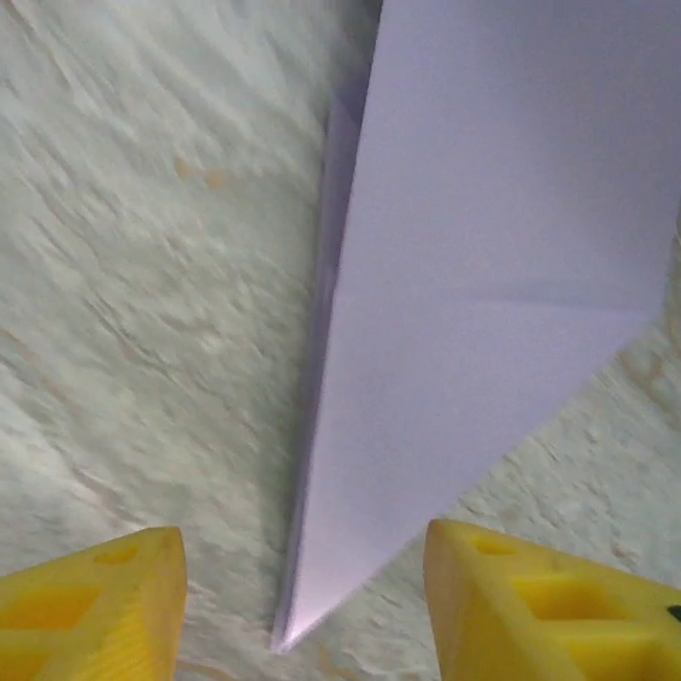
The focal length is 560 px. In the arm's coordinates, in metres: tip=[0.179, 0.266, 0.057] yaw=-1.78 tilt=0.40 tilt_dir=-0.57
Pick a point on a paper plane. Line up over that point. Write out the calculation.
Paper plane: pixel (483, 284)
Where the gripper would land: (276, 472)
Error right in the image ≈ 0.053 m
Error up in the image ≈ 0.046 m
Image right, in the arm's axes = (cos(yaw), sin(yaw)) = (cos(-1.78), sin(-1.78)) = (-0.208, -0.978)
Image up, in the arm's axes = (-sin(yaw), cos(yaw)) = (0.978, -0.208)
Move = error right × image right + error up × image up = 0.053 × (-0.208, -0.978) + 0.046 × (0.978, -0.208) = (0.034, -0.061) m
New position = tip + move = (0.179, 0.266) + (0.034, -0.061) = (0.213, 0.205) m
Length of the move = √(0.034² + (-0.061)²) = 0.070 m
Lined up before the move (within 0.02 m)? 0.070 ≥ 0.02, so no
